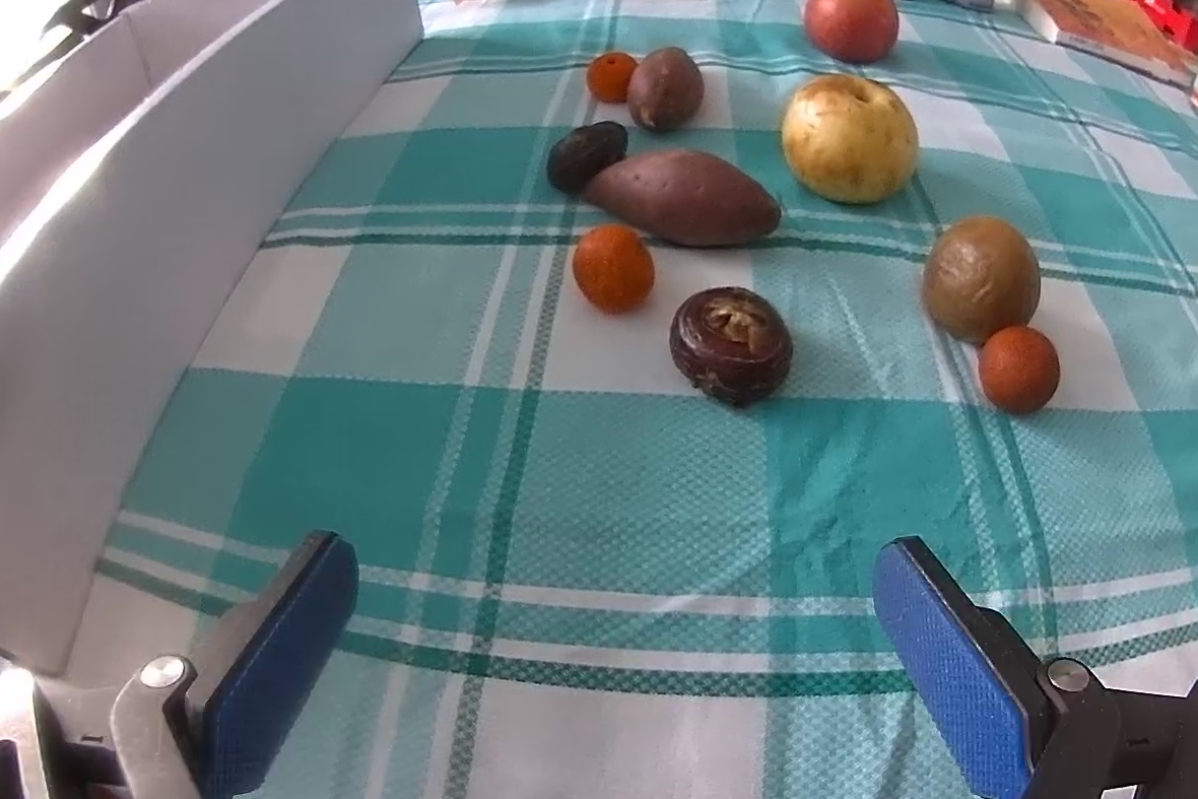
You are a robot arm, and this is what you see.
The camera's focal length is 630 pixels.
If you subtract the horizontal image position of the brown-green fruit at (982, 277) from that of the sweet potato, measured from the left edge, is the result positive? Answer in JSON.
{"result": "no"}
If the sweet potato should be pushed toward the brown-green fruit at (982, 277), do the fingers go on its left or right side in the camera image? Answer in JSON.
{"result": "left"}
Imagine arms parked at each side of the frame. Which arm, left or right, would need to stretch more to reach the white box at (111, 256)? Answer in JSON.
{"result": "right"}
